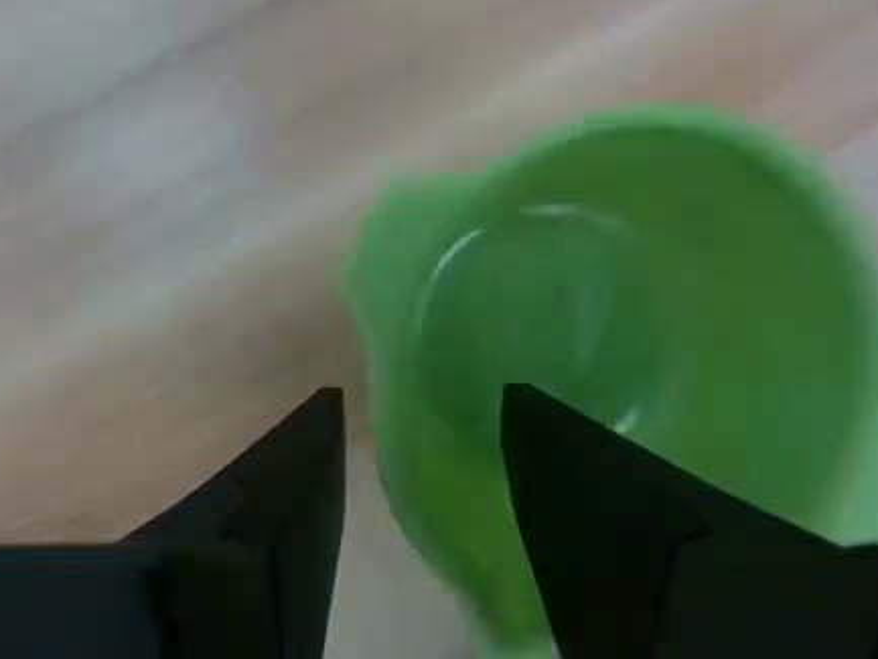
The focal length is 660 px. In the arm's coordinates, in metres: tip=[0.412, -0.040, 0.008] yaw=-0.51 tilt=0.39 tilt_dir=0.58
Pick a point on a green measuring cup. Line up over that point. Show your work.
Green measuring cup: at (662, 315)
Where the gripper would land: (408, 406)
Gap right in the image ≈ 0.049 m
Gap up in the image ≈ 0.016 m
Image right, in the arm's axes = (cos(yaw), sin(yaw)) = (cos(-0.51), sin(-0.51)) = (0.873, -0.488)
Image up, in the arm's axes = (-sin(yaw), cos(yaw)) = (0.488, 0.873)
Move = gap right × image right + gap up × image up = 0.049 × (0.873, -0.488) + 0.016 × (0.488, 0.873) = (0.051, -0.010) m
Target = tip + move = (0.412, -0.040) + (0.051, -0.010) = (0.463, -0.050) m
Length of the move = √(0.051² + (-0.010)²) = 0.052 m
Lined up already (within 0.02 m)? 0.052 ≥ 0.02, so no
